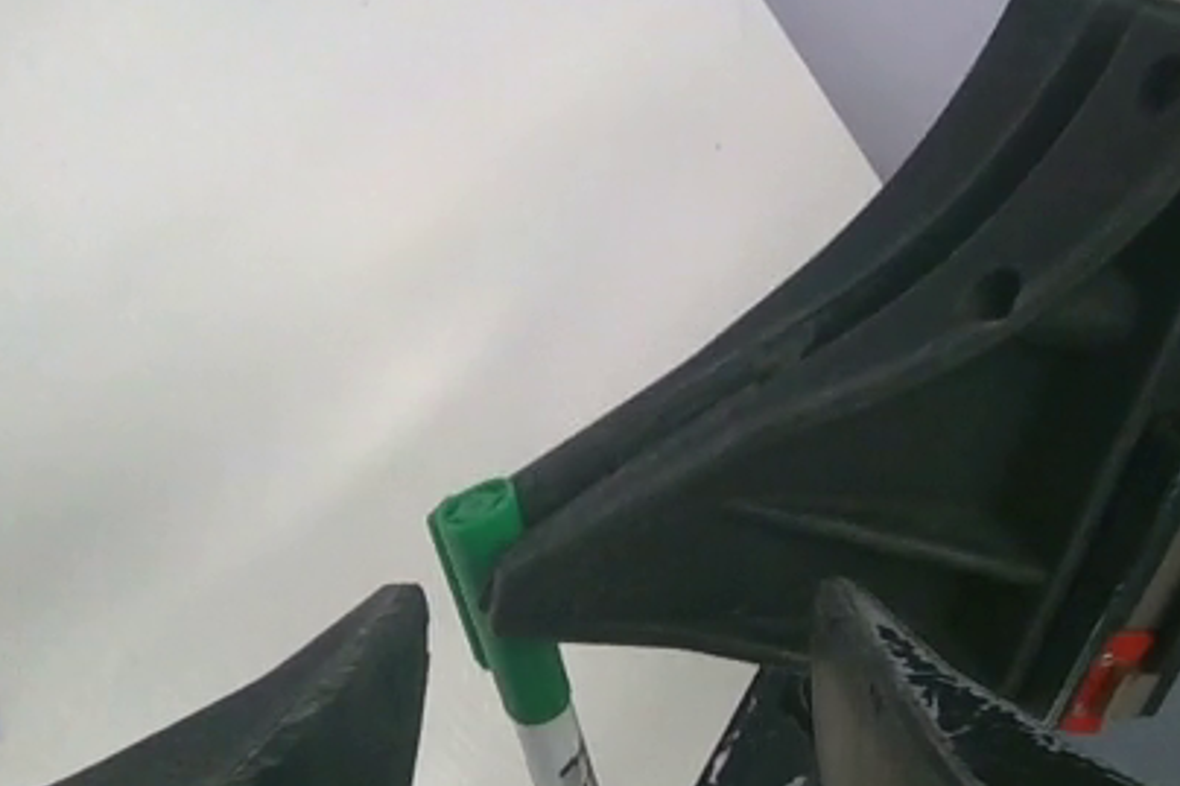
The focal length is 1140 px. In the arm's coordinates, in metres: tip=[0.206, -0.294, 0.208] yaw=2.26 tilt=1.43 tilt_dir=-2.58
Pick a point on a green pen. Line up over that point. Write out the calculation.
Green pen: pixel (477, 521)
Going straight down, the gripper lands at: (534, 639)
Error right in the picture ≈ -0.012 m
Error up in the picture ≈ 0.014 m
Picture right, in the arm's axes = (cos(yaw), sin(yaw)) = (cos(2.26), sin(2.26)) = (-0.636, 0.772)
Picture up, in the arm's axes = (-sin(yaw), cos(yaw)) = (-0.772, -0.636)
Move = error right * picture right + error up * picture up = -0.012 * (-0.636, 0.772) + 0.014 * (-0.772, -0.636) = (-0.003, -0.018) m
Goal = tip + move = (0.206, -0.294) + (-0.003, -0.018) = (0.203, -0.312) m
Length of the move = sqrt((-0.003)^2 + (-0.018)^2) = 0.018 m
Already lined up (within 0.02 m)? 0.018 < 0.02, so yes
